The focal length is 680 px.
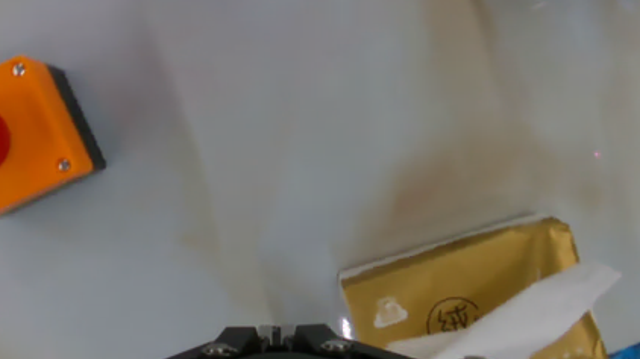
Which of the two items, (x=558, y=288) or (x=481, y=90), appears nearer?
(x=558, y=288)

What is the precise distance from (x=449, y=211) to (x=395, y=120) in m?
0.069

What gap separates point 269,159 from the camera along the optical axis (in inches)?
17.54

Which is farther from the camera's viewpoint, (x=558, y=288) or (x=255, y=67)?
(x=255, y=67)

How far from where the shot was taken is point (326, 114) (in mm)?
446

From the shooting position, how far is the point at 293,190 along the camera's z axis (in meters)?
0.447

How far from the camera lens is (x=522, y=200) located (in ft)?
1.489

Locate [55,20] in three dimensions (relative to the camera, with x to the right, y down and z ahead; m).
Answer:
(-0.171, -0.103, 0.434)

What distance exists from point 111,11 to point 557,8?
0.287 metres

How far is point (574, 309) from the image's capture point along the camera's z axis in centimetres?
36.7

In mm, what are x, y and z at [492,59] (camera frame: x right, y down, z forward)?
(111, -78, 448)

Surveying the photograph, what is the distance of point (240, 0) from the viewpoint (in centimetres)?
43.9

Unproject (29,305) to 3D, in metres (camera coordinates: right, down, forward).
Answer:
(-0.191, 0.083, 0.444)

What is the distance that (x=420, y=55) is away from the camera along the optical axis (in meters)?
0.446

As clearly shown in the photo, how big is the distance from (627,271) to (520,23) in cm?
17.5

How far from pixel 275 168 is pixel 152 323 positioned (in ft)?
0.426

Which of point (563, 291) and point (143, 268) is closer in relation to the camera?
point (563, 291)

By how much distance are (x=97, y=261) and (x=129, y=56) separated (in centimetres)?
13.6

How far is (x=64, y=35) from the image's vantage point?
0.435 metres

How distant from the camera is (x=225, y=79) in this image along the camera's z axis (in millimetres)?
441

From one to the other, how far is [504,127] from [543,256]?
0.093 m
